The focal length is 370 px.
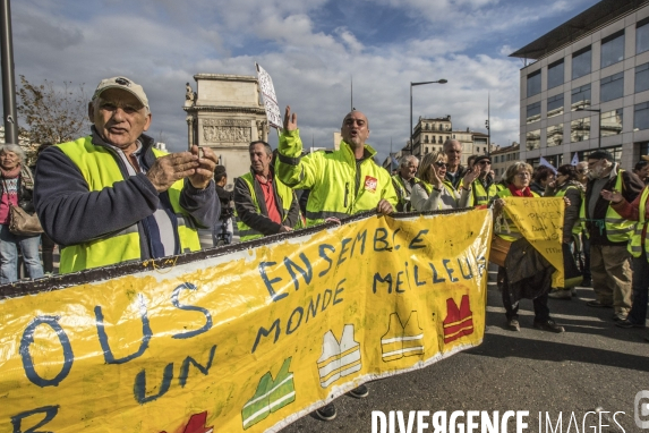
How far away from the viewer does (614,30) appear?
35227 millimetres

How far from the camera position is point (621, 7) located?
36862mm

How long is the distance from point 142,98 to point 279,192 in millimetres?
2550

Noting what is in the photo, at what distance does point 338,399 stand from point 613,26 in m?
47.0

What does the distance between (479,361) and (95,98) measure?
11.6 ft

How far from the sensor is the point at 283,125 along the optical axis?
2.79m

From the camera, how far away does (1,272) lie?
4879 mm

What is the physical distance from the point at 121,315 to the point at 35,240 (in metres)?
4.75

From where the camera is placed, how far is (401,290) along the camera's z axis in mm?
2561

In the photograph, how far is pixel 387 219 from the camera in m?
2.59

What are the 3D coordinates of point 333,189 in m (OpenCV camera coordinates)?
(0.08, -0.23, 3.22)

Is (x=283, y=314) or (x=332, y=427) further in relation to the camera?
(x=332, y=427)

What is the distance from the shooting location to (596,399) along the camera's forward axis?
275cm

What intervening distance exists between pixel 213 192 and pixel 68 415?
3.65 feet

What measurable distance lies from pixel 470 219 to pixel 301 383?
2031 mm

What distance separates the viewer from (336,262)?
7.14 ft

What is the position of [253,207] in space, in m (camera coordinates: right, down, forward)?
(-0.76, -0.09, 3.95)

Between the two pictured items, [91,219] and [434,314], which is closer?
[91,219]

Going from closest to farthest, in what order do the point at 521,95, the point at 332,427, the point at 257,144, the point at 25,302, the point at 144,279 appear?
the point at 25,302, the point at 144,279, the point at 332,427, the point at 257,144, the point at 521,95

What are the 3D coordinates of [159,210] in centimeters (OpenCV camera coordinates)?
(-81, -3, 181)

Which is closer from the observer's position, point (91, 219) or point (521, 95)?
point (91, 219)

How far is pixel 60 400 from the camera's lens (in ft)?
3.76

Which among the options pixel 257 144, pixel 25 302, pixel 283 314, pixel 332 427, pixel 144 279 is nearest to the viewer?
pixel 25 302
